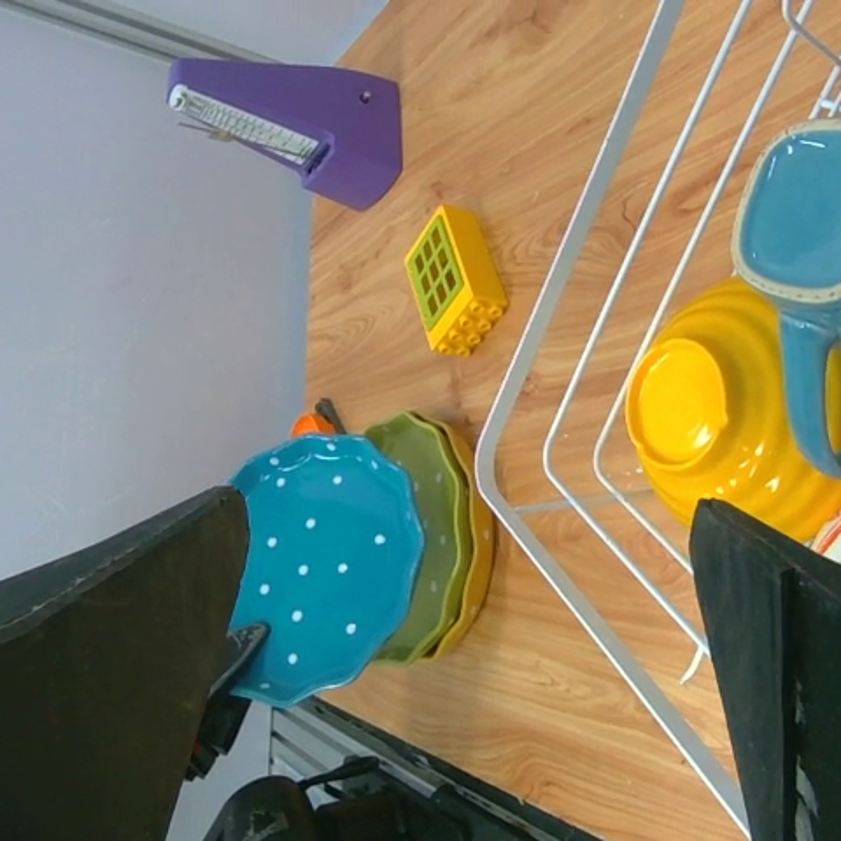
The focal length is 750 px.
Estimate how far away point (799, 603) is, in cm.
9.4
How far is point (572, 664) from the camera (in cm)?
46.1
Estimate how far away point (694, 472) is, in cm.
30.5
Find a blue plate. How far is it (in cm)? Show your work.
Pixel: (330, 503)
Edge pixels: (327, 437), (327, 687)
Size in the image = 687 − 437 = 250 px
Physical size ≈ 17.6 cm
Distance = focal length × physical size / size in the image = 750 × 17.6 / 250 = 52.8 cm
